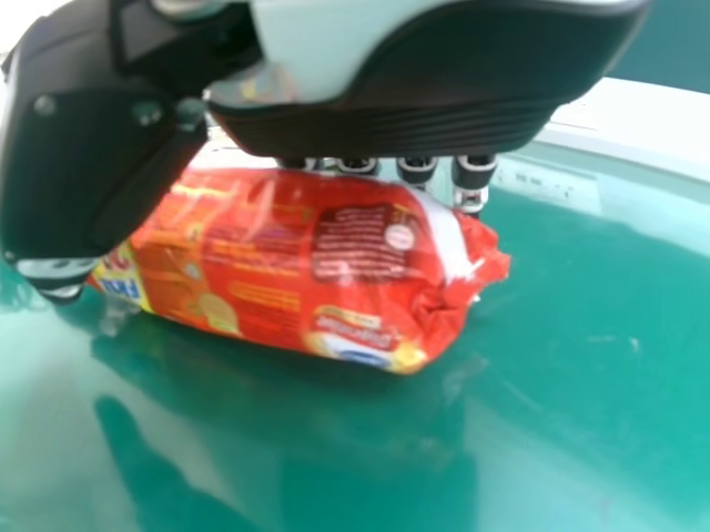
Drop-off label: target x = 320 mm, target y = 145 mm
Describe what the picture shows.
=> A black robotic hand with several fingers is positioned over a shiny red packet on a glossy green surface.
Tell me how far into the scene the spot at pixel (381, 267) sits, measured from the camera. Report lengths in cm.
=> Roughly 10.9 cm from the viewpoint.
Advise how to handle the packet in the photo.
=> Grip it gently around the middle so the contents don't get crushed.
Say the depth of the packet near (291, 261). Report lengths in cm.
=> Maybe 11.4 cm.
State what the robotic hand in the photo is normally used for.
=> Gripping and moving objects
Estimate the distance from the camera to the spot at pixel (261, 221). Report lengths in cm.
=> Roughly 12.0 cm from the viewpoint.
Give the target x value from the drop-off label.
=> The target x value is 320 mm.
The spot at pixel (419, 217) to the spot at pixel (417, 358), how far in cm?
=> Somewhere around 3.9 cm.
